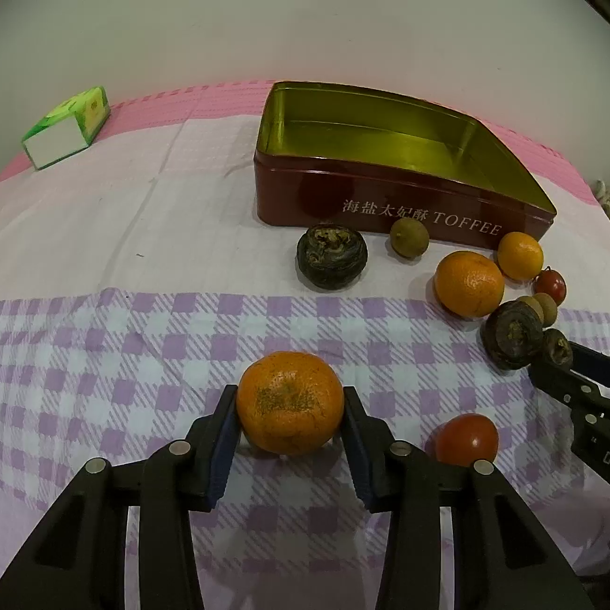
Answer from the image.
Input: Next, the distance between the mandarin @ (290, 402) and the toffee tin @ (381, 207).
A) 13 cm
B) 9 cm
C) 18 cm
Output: A)
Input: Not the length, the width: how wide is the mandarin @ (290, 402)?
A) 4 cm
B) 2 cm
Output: A)
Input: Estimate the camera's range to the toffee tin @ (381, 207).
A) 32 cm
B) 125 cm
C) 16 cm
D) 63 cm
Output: C)
